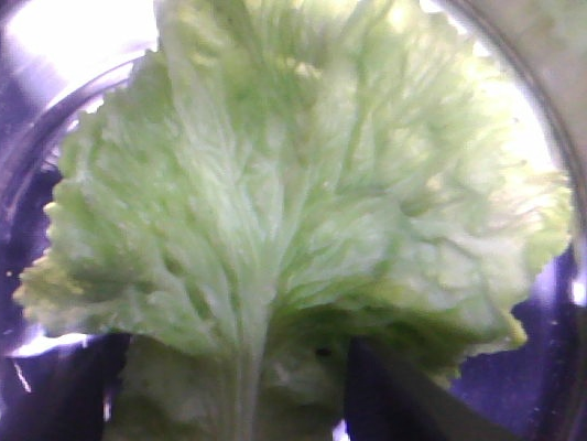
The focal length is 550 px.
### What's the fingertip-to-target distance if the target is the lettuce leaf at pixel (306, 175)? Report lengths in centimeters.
4.8cm

